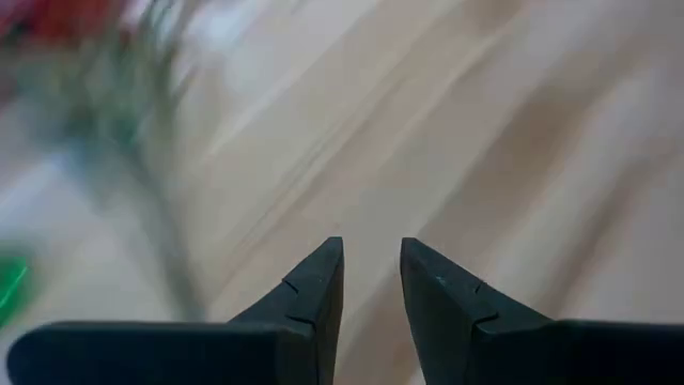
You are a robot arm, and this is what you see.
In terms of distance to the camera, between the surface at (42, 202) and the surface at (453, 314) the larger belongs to the surface at (42, 202).
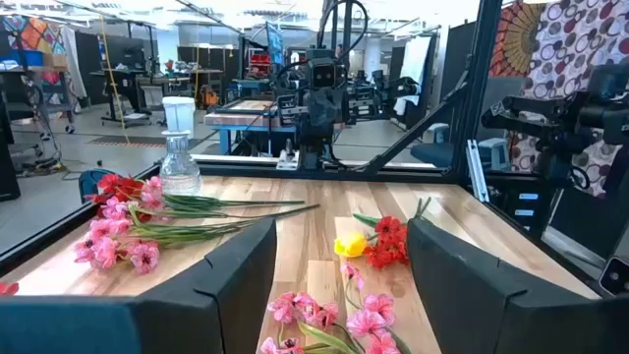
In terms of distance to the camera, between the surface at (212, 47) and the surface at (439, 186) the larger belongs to the surface at (212, 47).
